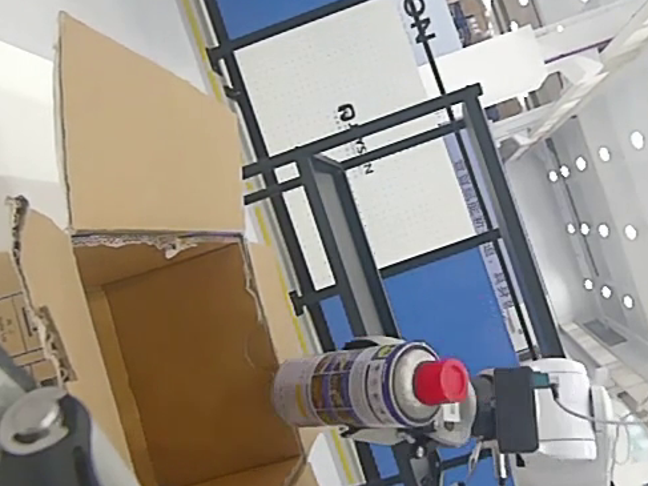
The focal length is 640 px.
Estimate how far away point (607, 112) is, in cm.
660.5
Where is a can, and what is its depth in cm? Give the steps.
Position in the image: (387, 384)
Opposite edges: (370, 345), (370, 429)
Span in pixels = 429 - 345 = 84 px
Physical span ≈ 6.7 cm
Distance from the camera = focal length · physical span / span in pixels = 640 · 6.7 / 84 = 51.0 cm
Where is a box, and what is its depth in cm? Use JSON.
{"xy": [152, 310], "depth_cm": 63.2}
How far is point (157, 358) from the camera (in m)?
0.631
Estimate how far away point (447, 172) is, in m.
3.402
